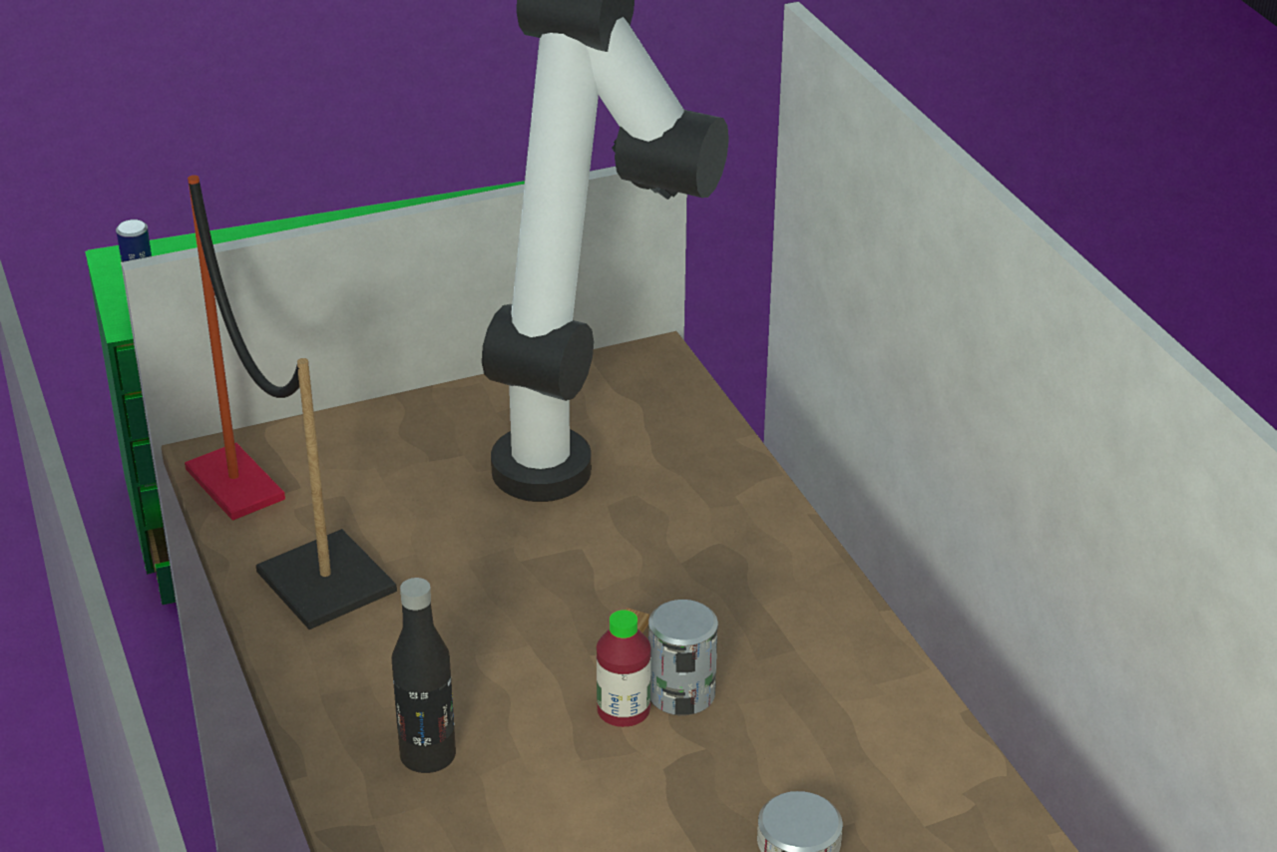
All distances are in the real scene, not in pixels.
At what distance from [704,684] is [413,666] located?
331mm

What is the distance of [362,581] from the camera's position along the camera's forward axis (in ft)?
8.082

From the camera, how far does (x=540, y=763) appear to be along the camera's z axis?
2.243 metres

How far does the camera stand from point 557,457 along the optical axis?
102.67 inches

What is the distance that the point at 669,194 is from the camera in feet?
8.754

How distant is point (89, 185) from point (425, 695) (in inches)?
125.01

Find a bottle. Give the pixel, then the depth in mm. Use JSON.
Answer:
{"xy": [624, 671], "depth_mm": 2242}

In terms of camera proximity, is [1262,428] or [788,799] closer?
[1262,428]

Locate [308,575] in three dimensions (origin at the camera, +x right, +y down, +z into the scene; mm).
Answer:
(-386, 175, 2472)

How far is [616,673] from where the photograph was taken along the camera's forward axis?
7.366ft

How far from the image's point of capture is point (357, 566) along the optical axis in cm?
248.6

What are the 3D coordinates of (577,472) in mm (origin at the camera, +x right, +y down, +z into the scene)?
(-76, 57, 2607)

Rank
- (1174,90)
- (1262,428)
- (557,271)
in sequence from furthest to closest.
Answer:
(1174,90)
(557,271)
(1262,428)

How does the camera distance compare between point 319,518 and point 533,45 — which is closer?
point 319,518

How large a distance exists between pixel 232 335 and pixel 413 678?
52.1 cm

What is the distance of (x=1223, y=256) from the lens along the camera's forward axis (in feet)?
15.674

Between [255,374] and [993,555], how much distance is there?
0.893 metres

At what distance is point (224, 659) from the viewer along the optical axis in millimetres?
2939
